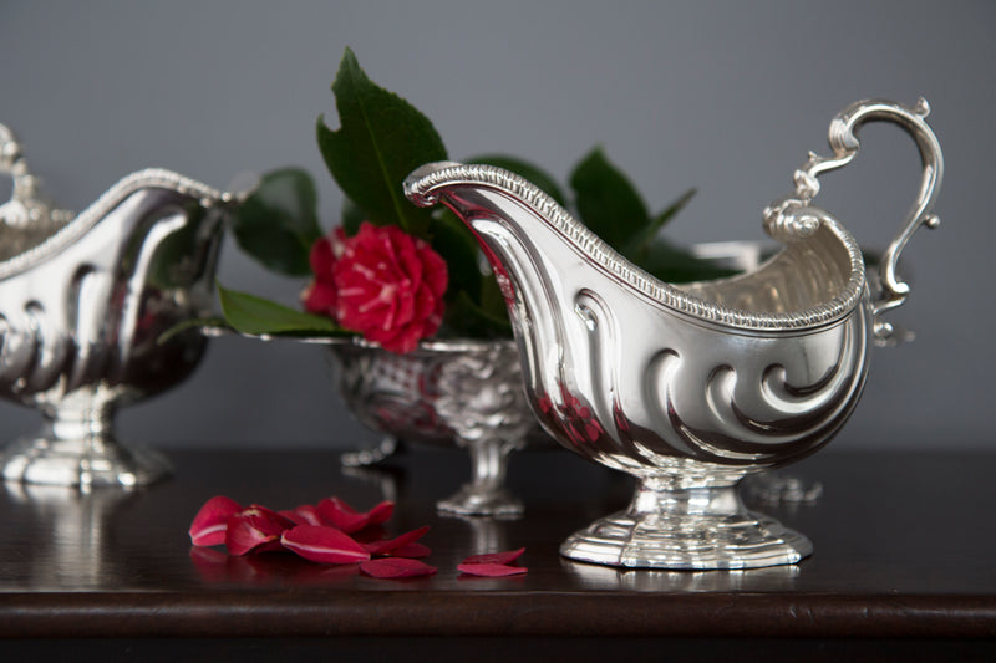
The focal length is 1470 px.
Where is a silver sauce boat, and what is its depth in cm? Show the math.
Location: (689, 350)
Opposite edges: (521, 357), (894, 338)
Size in the image = √((894 - 521)² + (357 - 338)²) = 373 px
Real size ≈ 13.4 cm
Depth = focal length · real size / size in the image = 1470 · 13.4 / 373 = 52.8 cm
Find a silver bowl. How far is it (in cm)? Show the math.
Location: (443, 411)
Opposite edges: (329, 343), (550, 443)
Size in the image = √((550 - 329)² + (443 - 343)²) = 243 px
Real size ≈ 10.6 cm
Depth = focal length · real size / size in the image = 1470 · 10.6 / 243 = 64.1 cm
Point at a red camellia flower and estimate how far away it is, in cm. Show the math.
Location: (379, 285)
Opposite edges: (309, 256), (442, 310)
Size in the image = √((442 - 309)² + (310 - 256)²) = 144 px
Real size ≈ 6.0 cm
Depth = focal length · real size / size in the image = 1470 · 6.0 / 144 = 61.2 cm
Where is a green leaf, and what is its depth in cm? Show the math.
Location: (377, 148)
Opposite edges: (345, 54), (410, 233)
Size in the image = √((410 - 345)² + (233 - 54)²) = 190 px
Real size ≈ 8.0 cm
Depth = focal length · real size / size in the image = 1470 · 8.0 / 190 = 61.9 cm
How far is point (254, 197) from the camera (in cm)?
73.3
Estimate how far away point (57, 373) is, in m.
0.688
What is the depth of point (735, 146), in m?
0.855
